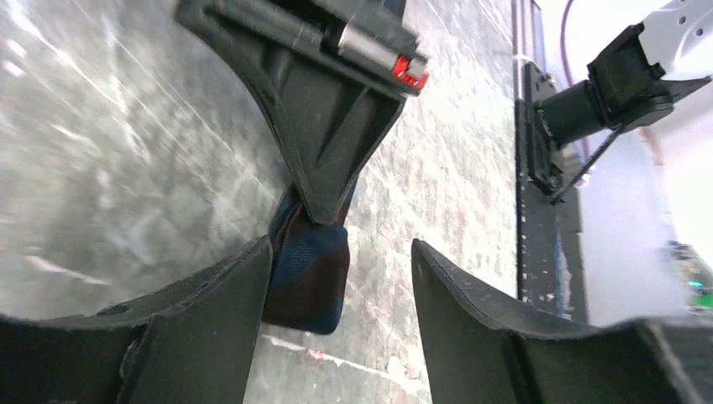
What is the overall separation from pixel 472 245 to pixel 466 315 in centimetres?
24.2

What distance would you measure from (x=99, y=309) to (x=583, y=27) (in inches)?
30.51

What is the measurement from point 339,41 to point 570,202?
1.359ft

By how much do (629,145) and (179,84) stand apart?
821mm

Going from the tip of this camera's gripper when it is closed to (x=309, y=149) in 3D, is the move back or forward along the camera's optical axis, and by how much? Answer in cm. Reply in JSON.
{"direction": "forward", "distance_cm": 2.8}

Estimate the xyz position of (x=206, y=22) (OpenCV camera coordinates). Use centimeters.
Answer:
(-5.1, -6.2, 12.3)

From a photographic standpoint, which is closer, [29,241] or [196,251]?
[29,241]

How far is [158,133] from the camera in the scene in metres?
0.179

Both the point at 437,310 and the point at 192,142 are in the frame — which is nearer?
the point at 437,310

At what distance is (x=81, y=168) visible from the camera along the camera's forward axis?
0.509 ft

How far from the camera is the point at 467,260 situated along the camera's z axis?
29.5cm

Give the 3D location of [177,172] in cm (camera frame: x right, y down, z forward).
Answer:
(-8.8, -1.5, 17.9)

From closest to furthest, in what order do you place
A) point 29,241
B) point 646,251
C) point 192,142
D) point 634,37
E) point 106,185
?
point 29,241, point 106,185, point 192,142, point 634,37, point 646,251

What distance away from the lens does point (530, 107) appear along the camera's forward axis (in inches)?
17.63

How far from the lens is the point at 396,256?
0.250m

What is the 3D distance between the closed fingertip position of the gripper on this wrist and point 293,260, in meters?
0.047

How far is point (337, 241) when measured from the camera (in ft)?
0.674

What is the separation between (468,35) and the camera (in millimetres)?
422

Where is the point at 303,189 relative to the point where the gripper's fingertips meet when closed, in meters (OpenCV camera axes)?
(-0.021, -0.025, 0.036)

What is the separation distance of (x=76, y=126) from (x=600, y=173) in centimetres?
63.8

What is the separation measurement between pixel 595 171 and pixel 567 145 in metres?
0.144

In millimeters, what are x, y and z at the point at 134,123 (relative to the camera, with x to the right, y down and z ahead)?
(-107, -39, 174)

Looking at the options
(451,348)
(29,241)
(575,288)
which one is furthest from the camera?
(575,288)

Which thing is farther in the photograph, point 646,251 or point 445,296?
point 646,251

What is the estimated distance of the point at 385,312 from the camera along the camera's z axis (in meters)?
0.230

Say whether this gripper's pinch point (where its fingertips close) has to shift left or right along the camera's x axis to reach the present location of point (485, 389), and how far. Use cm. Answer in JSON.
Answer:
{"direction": "right", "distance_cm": 2.9}

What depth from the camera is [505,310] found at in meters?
0.078
